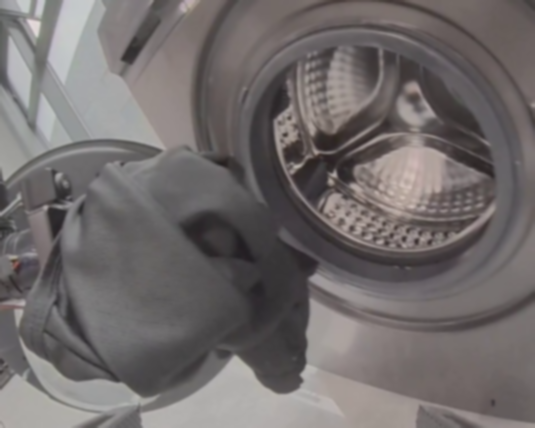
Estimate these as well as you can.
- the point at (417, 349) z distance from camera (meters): 0.379
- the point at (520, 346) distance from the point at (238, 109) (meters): 0.439
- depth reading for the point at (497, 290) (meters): 0.256
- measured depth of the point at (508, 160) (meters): 0.195
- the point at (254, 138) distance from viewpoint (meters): 0.374
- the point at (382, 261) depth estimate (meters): 0.410
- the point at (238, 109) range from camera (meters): 0.341
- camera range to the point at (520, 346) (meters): 0.259
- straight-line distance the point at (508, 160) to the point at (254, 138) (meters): 0.276
